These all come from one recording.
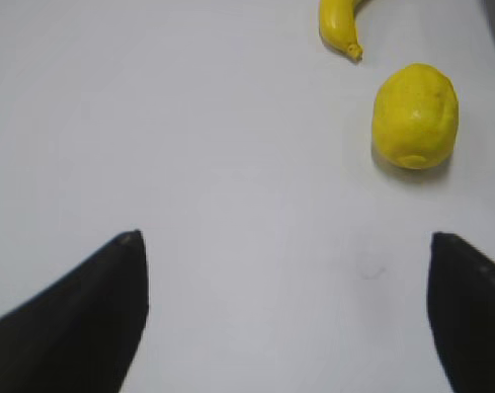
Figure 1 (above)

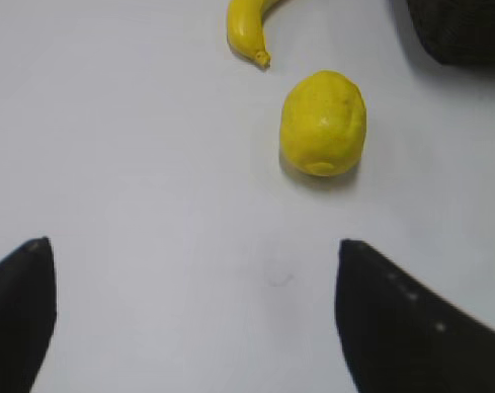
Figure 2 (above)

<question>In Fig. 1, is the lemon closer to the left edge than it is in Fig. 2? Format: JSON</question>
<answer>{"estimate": "no"}</answer>
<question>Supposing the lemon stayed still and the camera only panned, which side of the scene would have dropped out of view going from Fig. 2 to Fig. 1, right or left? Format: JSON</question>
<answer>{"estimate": "right"}</answer>
